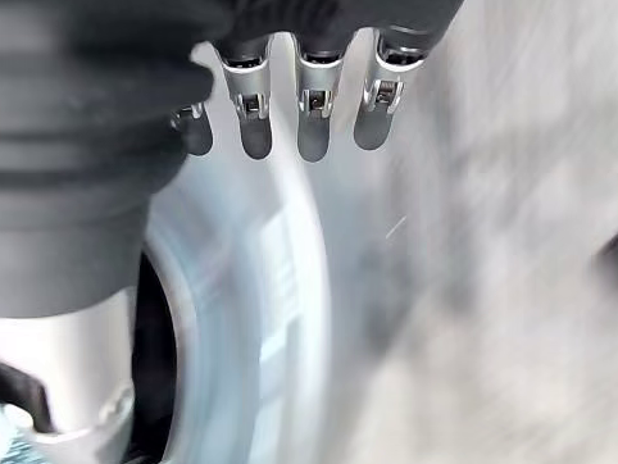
The spot at (259, 30) and the spot at (0, 239): distance in centimetres?
Answer: 5.6 centimetres
Tell me which of the spot at (0, 239) and the spot at (275, 318) is more distant from the lens.
Answer: the spot at (275, 318)
If you measured from the camera, would the spot at (439, 333) or the spot at (25, 280) be closer?
Answer: the spot at (25, 280)
what is distance between the spot at (51, 422) and the spot at (25, 280)
[centimetres]
Answer: 6.5 centimetres
Can you tell how far the spot at (457, 365) is from the camera in centimetres?
Answer: 57.1 centimetres
So how far away from us is the spot at (259, 30) in this picture in centimetres?
Answer: 7.6 centimetres
In this picture, how far from the camera is the spot at (51, 422) in centimetres?
Answer: 10.6 centimetres
